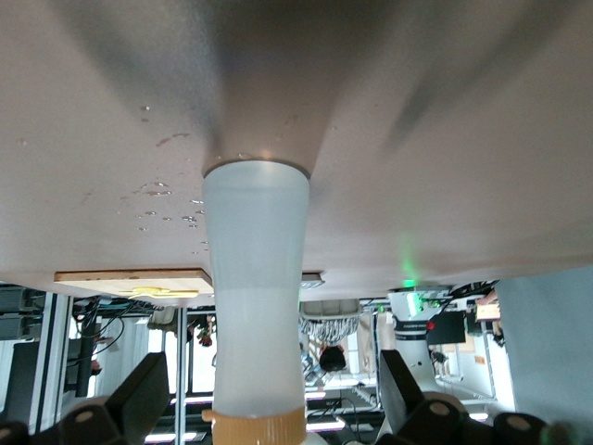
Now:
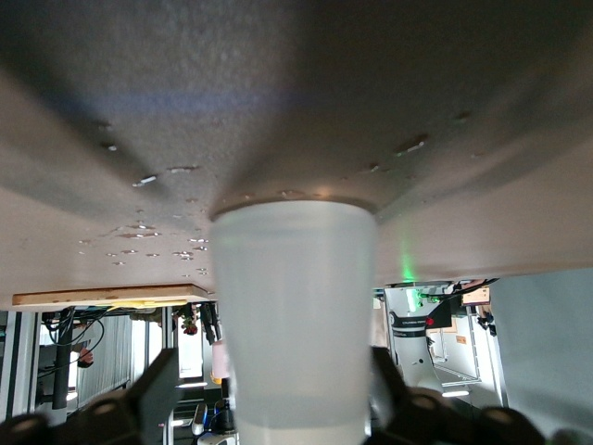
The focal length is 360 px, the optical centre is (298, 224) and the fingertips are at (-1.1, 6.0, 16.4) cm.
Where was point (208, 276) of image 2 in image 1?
[209, 252]
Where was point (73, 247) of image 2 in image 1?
[114, 204]
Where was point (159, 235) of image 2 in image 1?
[171, 193]
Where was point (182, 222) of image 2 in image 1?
[185, 180]
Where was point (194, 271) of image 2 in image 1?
[199, 245]
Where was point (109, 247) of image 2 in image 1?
[138, 207]
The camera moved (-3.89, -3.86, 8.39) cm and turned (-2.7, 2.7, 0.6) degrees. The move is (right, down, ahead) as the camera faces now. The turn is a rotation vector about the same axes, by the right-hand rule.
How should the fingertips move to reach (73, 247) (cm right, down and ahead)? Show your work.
In image 1: (114, 204)
Lens distortion: small
With the camera's turn undone = (114, 204) rotated by (2.7, -2.7, -0.6) degrees = (91, 188)
Shift in y = 188 − 247 = -59 px
Pixels from centre = 188 − 224 = -36 px
Depth = (focal length × move down − pixels from centre × move ahead) ÷ shift = (360 × (-3.86) − (-36) × 8.39) ÷ (-59) = (-1389.6 − (-302.04)) ÷ (-59) = -1087.56 ÷ (-59) = 18.4 cm
Right of the camera = (x − centre x) × depth ÷ focal length = (73 − 298) × 18.4 ÷ 360 = -11.5 cm
Down from the camera = (y − centre y) × depth ÷ focal length = (247 − 224) × 18.4 ÷ 360 = 1.2 cm
From the fingertips = (right, down, depth) − fingertips = (-11.5, 1.2, 18.4) − (-1.1, 6.0, 16.4) = (-10.4, -4.8, 2.0) cm
Between the fingers? no
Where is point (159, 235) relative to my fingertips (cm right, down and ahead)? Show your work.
In image 1: (171, 193)
Lens distortion: small
With the camera's turn undone = (171, 193) rotated by (2.7, -2.7, -0.6) degrees = (150, 177)
Shift in y = 177 − 235 = -58 px
Pixels from centre = 177 − 224 = -47 px
Depth = (focal length × move down − pixels from centre × move ahead) ÷ shift = (360 × (-3.86) − (-47) × 8.39) ÷ (-58) = (-1389.6 − (-394.33)) ÷ (-58) = -995.27 ÷ (-58) = 17.2 cm
Right of the camera = (x − centre x) × depth ÷ focal length = (159 − 298) × 17.2 ÷ 360 = -6.6 cm
Down from the camera = (y − centre y) × depth ÷ focal length = (235 − 224) × 17.2 ÷ 360 = 0.5 cm
From the fingertips = (right, down, depth) − fingertips = (-6.6, 0.5, 17.2) − (-1.1, 6.0, 16.4) = (-5.5, -5.5, 0.8) cm
Between the fingers? no
